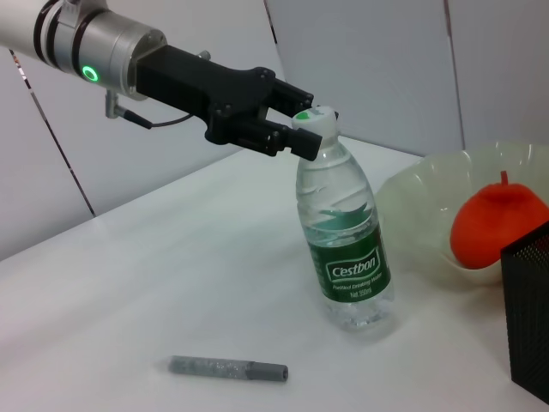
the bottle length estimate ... 7 inches
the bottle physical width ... 2 inches
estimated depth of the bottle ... 15 inches
